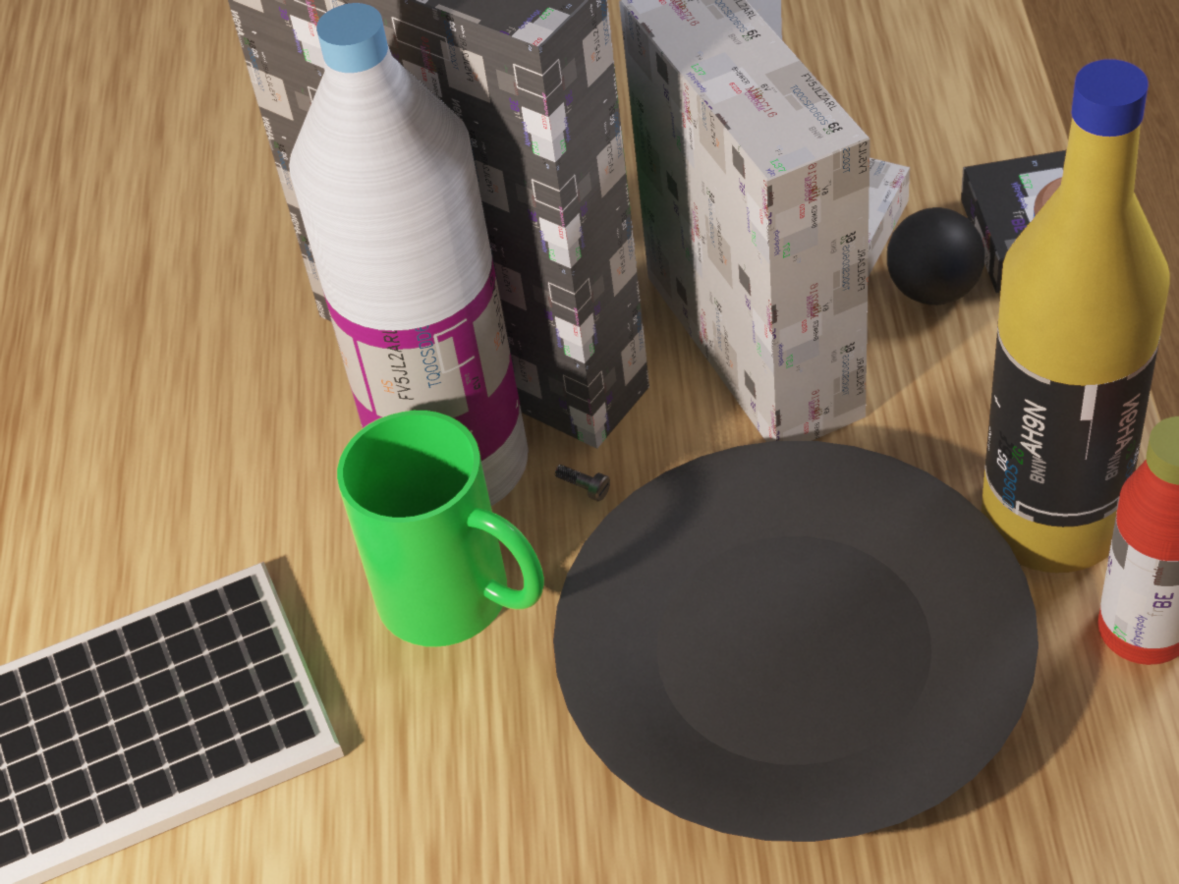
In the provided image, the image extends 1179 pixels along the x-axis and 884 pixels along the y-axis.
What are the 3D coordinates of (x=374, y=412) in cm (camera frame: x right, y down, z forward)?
(-11.3, -1.6, 105.5)

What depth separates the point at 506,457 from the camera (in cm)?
109.9

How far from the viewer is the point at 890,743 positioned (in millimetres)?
988

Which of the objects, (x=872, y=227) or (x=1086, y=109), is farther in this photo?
(x=872, y=227)

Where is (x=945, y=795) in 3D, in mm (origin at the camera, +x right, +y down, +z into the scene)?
(169, 168, 949)

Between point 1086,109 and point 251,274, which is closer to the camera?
point 1086,109

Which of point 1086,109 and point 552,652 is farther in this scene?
point 552,652

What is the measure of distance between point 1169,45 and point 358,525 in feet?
5.548

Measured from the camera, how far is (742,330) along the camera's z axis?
108.4 centimetres

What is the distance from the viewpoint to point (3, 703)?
1.044 m

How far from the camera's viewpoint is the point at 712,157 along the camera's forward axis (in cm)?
101.5

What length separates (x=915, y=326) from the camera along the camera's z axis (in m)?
1.170

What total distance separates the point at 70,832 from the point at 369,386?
268 millimetres

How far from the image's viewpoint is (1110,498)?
1009mm

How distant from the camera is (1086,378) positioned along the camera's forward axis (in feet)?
3.055

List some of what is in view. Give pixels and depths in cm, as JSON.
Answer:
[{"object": "plate", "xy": [796, 640], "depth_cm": 103.3}]

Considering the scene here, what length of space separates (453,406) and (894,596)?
0.251m

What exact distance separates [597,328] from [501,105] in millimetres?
159
